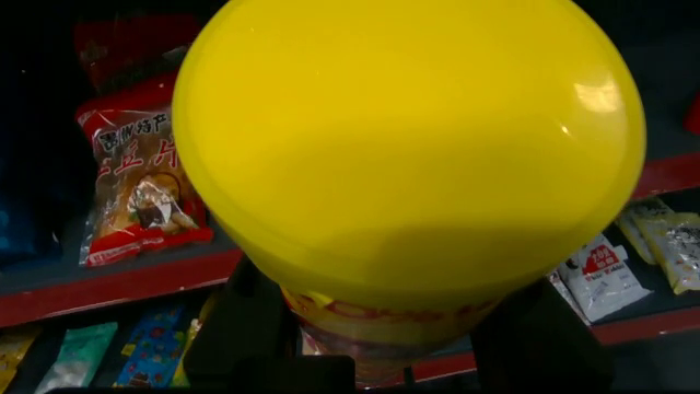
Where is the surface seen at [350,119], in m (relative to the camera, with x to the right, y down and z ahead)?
(0.000, -0.013, 0.058)

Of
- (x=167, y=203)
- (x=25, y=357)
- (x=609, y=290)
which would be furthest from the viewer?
(x=25, y=357)

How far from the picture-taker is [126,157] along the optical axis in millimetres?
487

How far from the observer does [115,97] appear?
525 mm

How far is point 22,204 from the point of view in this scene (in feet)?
1.759

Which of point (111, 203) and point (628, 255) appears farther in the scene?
point (628, 255)

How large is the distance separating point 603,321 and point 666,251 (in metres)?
0.219

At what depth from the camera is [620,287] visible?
710 mm

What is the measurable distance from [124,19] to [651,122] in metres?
0.766

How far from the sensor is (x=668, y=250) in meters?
0.745

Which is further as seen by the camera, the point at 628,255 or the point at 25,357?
the point at 25,357

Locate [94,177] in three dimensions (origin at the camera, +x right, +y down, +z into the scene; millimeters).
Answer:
(-464, -45, 633)

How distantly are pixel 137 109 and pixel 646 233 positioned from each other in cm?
101.1

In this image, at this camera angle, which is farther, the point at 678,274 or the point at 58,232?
the point at 678,274

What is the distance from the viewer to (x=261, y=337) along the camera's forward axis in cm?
7.2

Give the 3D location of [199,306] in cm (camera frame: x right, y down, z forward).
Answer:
(-38.1, 25.9, 87.9)

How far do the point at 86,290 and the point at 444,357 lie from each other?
23.92 inches

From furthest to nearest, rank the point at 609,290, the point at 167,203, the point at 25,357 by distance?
1. the point at 25,357
2. the point at 609,290
3. the point at 167,203

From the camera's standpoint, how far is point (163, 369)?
2.554ft

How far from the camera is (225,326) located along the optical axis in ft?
0.242

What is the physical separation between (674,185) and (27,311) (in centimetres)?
82.4

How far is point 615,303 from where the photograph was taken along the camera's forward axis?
0.697m

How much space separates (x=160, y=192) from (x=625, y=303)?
0.843m
